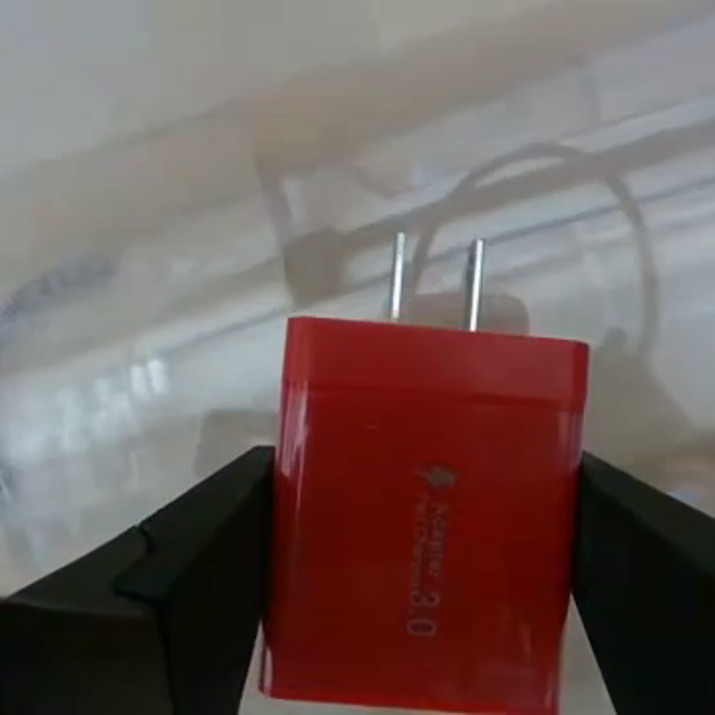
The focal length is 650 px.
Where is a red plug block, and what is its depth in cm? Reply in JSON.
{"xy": [429, 449], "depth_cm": 9.4}
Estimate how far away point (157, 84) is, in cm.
13.2
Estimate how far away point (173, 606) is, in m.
0.061
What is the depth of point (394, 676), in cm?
9.2
